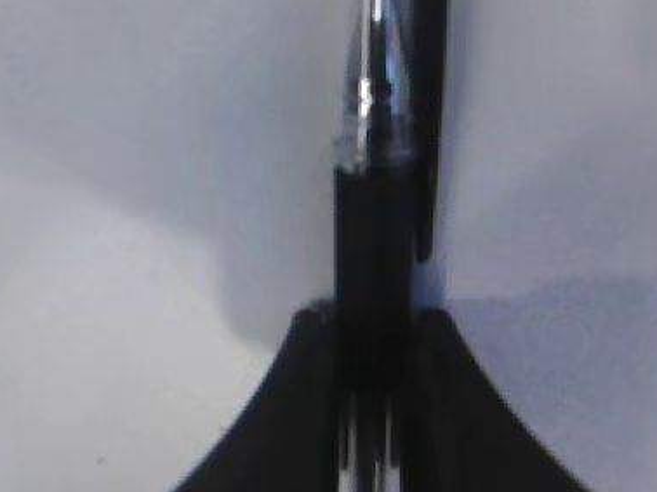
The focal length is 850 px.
Prompt: So which is further, the pen near (x=381, y=86) or the point at (x=525, y=395)? Tell me briefly.
Response: I think the point at (x=525, y=395).

Prompt: Kindly provide the distance between the pen near (x=381, y=86) and the point at (x=367, y=353). Tell me briefly.
Response: Around 3.5 cm.

Prompt: So how much further back is the point at (x=190, y=442) than the point at (x=637, y=99), then? Tell me briefly.
Response: The point at (x=190, y=442) is 2.7 cm farther back.

Prompt: What's the depth of the point at (x=77, y=179) in this frame? Tell me briefly.
Response: 11.7 cm, roughly.

Prompt: Are the camera and the point at (x=367, y=353) separated by more than 15 cm? (yes/no)
Response: No.

